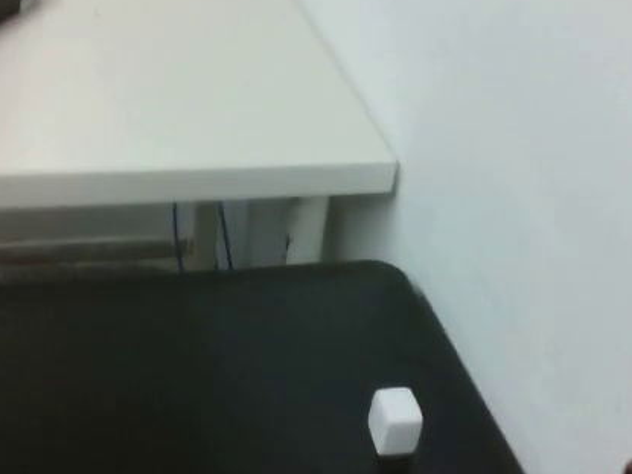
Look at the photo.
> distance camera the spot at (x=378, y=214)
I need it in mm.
approximately 947 millimetres
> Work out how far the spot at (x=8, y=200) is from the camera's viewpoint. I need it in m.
approximately 0.808 metres
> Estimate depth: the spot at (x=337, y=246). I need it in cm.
approximately 107.0 centimetres
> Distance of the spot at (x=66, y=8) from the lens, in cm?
approximately 106.4 centimetres
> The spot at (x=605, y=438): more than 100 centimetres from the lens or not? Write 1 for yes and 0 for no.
0
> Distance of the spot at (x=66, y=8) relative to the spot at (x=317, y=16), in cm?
approximately 28.6 centimetres
